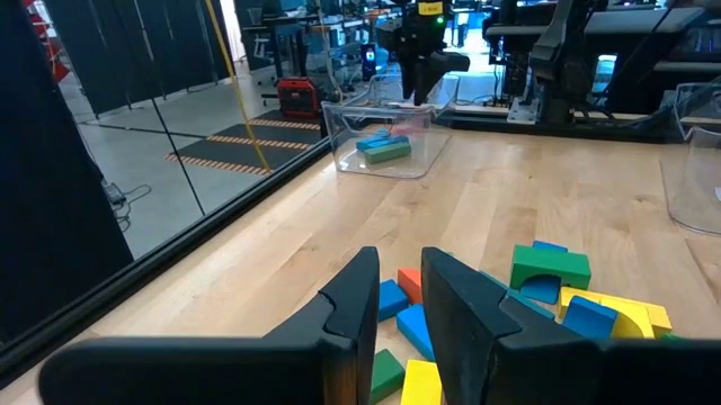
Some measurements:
> Which direction, left or right, would the long blue block seen at (391,299) need to go to end up on the other side of the green block seen at (536,262) as seen by the camera?
Right
> Would turning the camera to the left make the green block seen at (536,262) drift toward the edge of the frame?
Yes
